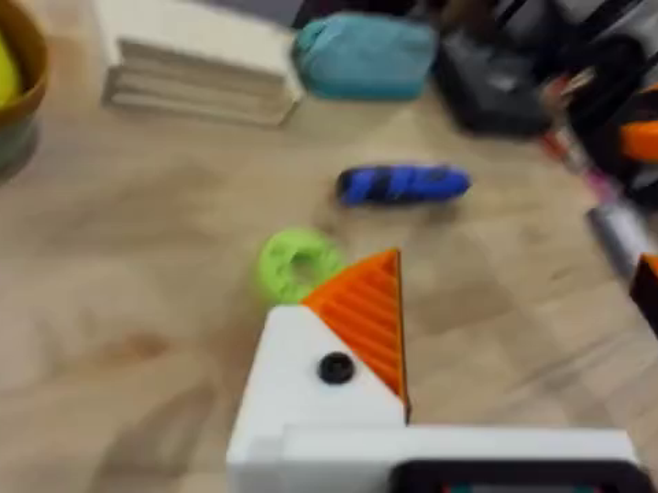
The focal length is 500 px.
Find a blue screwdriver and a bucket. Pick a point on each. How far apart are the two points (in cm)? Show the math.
Blue screwdriver: pixel (400, 184), depth ≈ 58.7 cm
Bucket: pixel (2, 123), depth ≈ 30.5 cm
Offset in the image plane ≈ 24.2 cm
Depth offset = 58.7 − 30.5 = 28.2 cm
Total distance = √(offset in the image plane² + depth offset²) = √(24.2² + 28.2²) = 37.2 cm
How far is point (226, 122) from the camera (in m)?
0.525
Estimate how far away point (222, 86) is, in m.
0.523
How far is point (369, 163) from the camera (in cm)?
63.1
